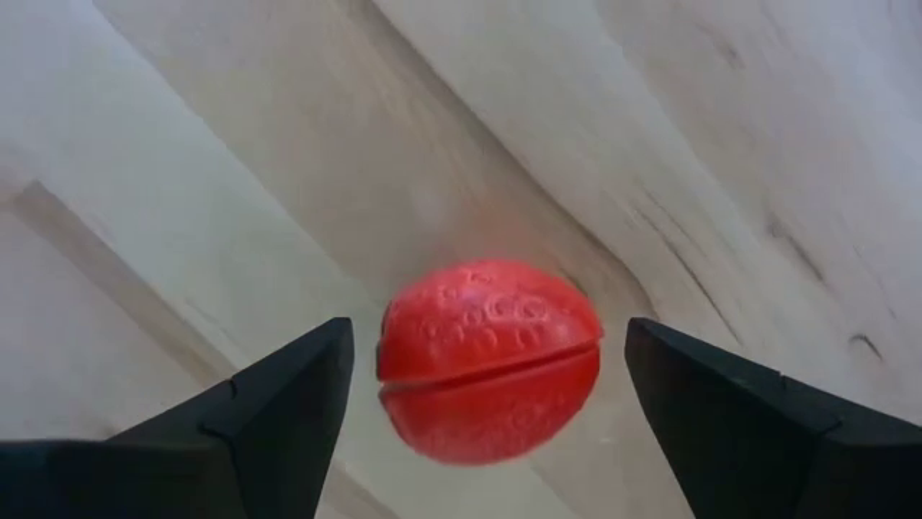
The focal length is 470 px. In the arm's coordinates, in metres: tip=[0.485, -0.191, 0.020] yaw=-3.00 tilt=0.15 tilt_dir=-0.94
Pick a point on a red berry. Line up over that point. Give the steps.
Red berry: at (490, 358)
Going straight down, the gripper lands at: (503, 337)
Gap right in the picture: about -0.003 m
Gap up in the picture: about 0.003 m
Picture right, in the arm's axes = (cos(yaw), sin(yaw)) = (cos(-3.00), sin(-3.00)) = (-0.990, -0.141)
Picture up, in the arm's axes = (-sin(yaw), cos(yaw)) = (0.141, -0.990)
Move = gap right * picture right + gap up * picture up = -0.003 * (-0.990, -0.141) + 0.003 * (0.141, -0.990) = (0.003, -0.003) m
New position = tip + move = (0.485, -0.191) + (0.003, -0.003) = (0.488, -0.194) m
Distance to move = sqrt(0.003^2 + (-0.003)^2) = 0.004 m
Lined up to begin with (within 0.02 m)? 0.004 < 0.02, so yes
